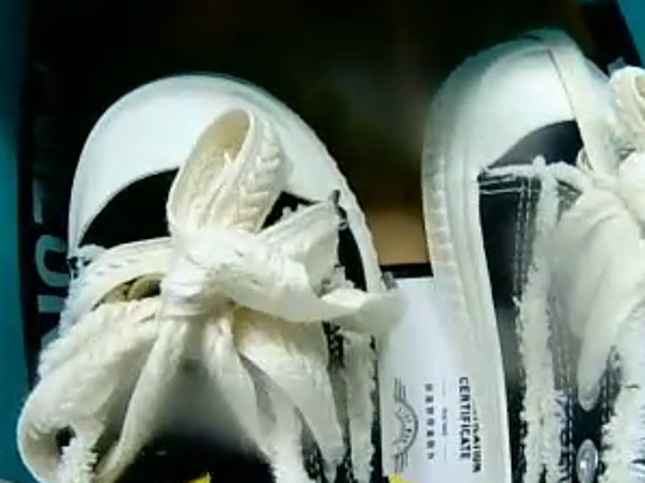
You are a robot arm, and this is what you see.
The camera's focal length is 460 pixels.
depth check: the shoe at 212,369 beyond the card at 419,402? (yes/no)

no

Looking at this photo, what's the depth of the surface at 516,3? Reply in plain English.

The depth is 19.1 cm.

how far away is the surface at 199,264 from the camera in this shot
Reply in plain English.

8.1 cm from the camera.

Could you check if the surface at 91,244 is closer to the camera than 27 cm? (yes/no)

yes

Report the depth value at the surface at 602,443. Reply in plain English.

Roughly 7.6 cm from the viewpoint.

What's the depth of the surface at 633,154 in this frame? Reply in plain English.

It's about 10.7 cm away.

